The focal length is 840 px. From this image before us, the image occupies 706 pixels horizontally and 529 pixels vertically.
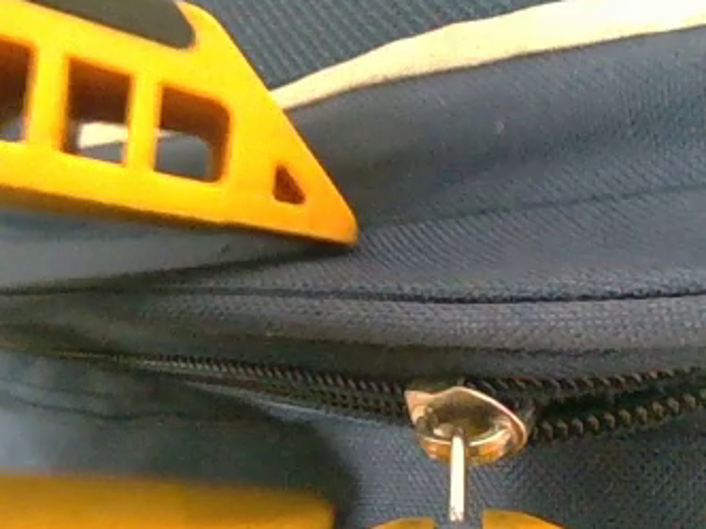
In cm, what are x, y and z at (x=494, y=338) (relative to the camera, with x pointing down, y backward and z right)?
(0.8, -8.8, 1.5)

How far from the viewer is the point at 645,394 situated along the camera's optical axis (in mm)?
92

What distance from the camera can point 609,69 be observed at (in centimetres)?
10.1

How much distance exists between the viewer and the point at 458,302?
9.3cm

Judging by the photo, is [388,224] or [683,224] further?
[388,224]

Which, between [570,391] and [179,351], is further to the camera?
[179,351]

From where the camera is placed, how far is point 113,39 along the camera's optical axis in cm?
9.9

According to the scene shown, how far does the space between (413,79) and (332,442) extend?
0.180 ft

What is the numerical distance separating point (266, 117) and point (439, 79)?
0.080 feet

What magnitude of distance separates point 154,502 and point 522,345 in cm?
5.7

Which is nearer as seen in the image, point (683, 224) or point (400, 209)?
point (683, 224)

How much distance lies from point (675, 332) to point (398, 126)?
54 mm

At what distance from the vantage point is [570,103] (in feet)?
0.34

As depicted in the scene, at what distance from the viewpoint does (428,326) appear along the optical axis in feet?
0.30

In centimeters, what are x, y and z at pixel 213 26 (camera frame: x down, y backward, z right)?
(-3.0, -10.6, -1.7)

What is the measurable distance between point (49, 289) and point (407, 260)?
5.4 centimetres

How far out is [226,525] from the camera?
110 millimetres

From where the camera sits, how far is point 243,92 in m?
0.11

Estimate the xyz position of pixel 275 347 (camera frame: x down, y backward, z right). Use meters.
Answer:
(0.011, -0.113, -0.010)

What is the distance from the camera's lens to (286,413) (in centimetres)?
13.2

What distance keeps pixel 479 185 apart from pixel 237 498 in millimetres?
55
